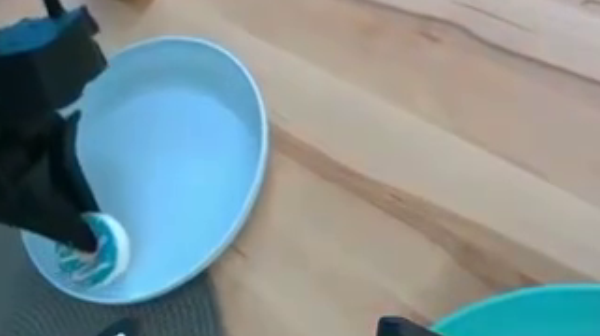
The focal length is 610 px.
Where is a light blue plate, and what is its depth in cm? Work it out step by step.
Pixel: (174, 122)
Edge pixels: (102, 304), (212, 46)
Apparent size = sqrt((212 - 102)**2 + (304 - 46)**2) = 280 px
True size ~ 18.0 cm
Distance = focal length * true size / apparent size = 610 * 18.0 / 280 = 39.2 cm
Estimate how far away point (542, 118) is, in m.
0.303
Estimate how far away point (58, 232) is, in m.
0.358
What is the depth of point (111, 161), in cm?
42.5
